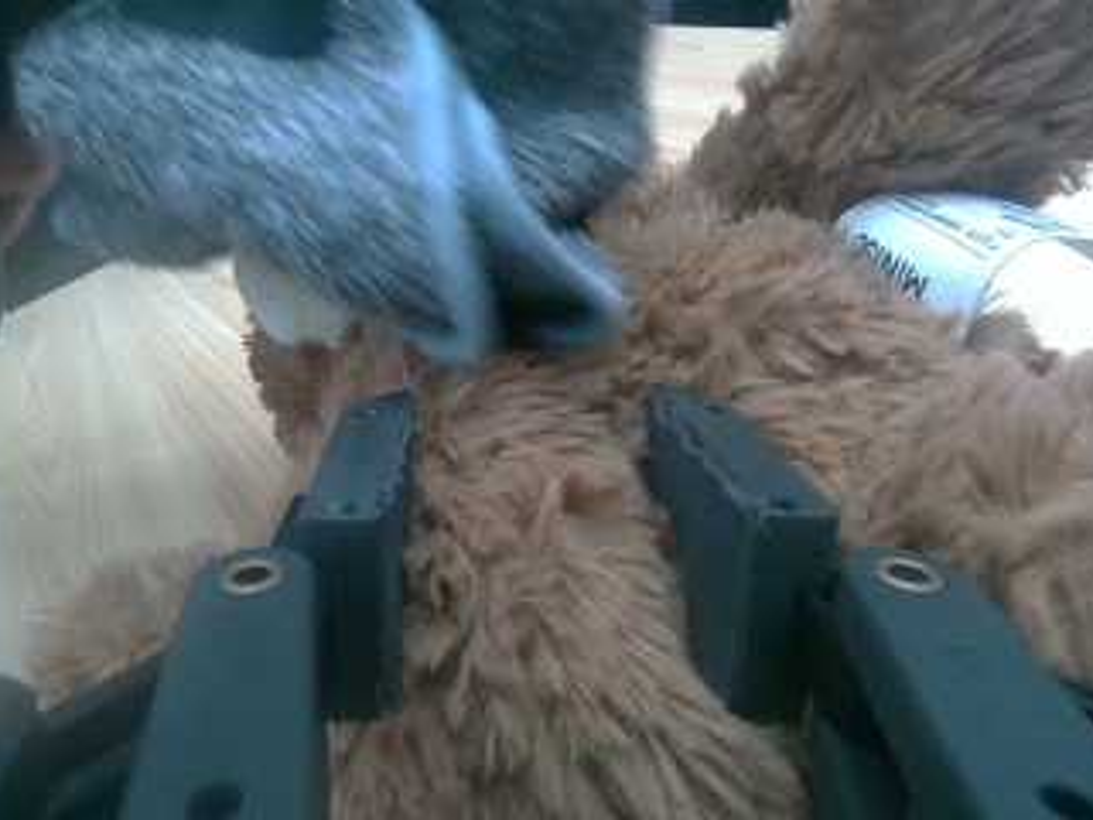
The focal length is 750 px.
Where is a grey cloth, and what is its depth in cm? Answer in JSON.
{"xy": [397, 162], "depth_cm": 12.0}
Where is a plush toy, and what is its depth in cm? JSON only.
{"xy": [995, 452], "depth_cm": 8.4}
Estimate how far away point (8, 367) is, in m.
0.412
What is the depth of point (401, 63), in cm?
12.2
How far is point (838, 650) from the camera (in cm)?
6.7
